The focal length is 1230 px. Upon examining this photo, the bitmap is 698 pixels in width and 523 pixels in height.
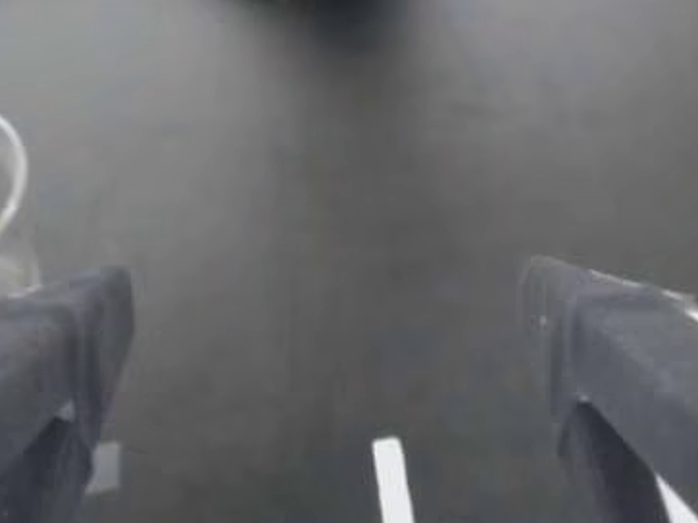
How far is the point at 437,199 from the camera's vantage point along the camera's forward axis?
47.9 cm

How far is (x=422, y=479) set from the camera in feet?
1.352

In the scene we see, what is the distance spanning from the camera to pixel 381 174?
491mm

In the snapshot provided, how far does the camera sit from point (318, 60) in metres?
0.534

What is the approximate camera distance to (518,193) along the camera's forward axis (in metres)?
0.476

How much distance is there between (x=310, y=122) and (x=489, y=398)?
151 millimetres

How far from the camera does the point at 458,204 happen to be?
476 mm

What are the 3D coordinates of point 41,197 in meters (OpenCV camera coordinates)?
(-0.128, -0.027, 0.510)

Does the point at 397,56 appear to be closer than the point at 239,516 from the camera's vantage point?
No

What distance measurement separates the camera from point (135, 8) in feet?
1.874

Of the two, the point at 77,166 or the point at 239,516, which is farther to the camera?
the point at 77,166

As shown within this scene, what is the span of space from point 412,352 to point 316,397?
0.124 ft

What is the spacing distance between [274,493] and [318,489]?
15 millimetres

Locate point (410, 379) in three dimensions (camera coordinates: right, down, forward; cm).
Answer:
(2.2, 4.2, 43.5)

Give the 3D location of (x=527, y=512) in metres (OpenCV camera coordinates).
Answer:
(0.058, 0.081, 0.401)

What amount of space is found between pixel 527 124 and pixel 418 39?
0.227 feet

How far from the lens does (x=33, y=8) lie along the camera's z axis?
1.910 ft

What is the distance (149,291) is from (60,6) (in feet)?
0.595

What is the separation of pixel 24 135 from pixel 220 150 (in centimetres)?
9.2

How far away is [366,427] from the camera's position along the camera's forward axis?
42.6 cm
